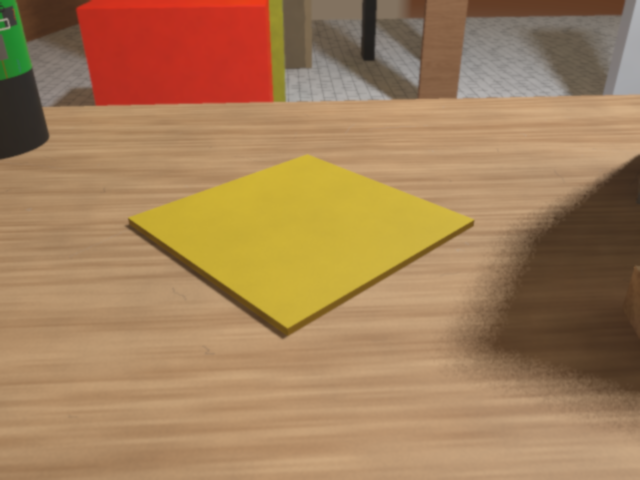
> From this vantage point, how far off is the point at (391, 94)?
A: 182 inches B: 312 inches C: 106 inches D: 536 inches
C
> Find the distance between the tile located at (299, 237) and the camera.
A: 6 inches B: 9 inches C: 13 inches
B
> The tile located at (299, 237) is how far from the point at (15, 103)?
A: 14 inches B: 7 inches
B
> does the camera sit more than 18 inches from the point at (375, 192)
A: No B: Yes
A
> Which is the closer of the two, the point at (15, 103) or the point at (295, 203)?
A: the point at (295, 203) B: the point at (15, 103)
A
> Please report the distance between the lens and the point at (179, 47).
A: 11 inches B: 74 inches C: 20 inches D: 39 inches
B
